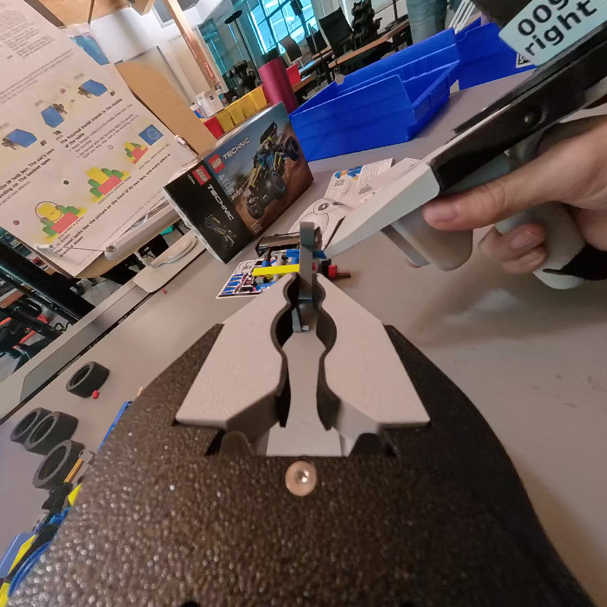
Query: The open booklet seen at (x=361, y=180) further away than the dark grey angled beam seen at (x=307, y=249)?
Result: Yes
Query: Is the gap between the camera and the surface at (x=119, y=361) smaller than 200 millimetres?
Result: No
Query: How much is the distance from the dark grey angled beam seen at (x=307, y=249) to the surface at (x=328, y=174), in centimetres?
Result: Estimated: 44.1 centimetres.
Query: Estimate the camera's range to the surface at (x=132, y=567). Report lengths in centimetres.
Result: Roughly 4.0 centimetres from the viewpoint.
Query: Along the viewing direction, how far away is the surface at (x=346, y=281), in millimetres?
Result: Roughly 279 millimetres from the viewpoint.
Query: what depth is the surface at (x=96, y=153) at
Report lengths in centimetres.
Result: Close to 39.8 centimetres.
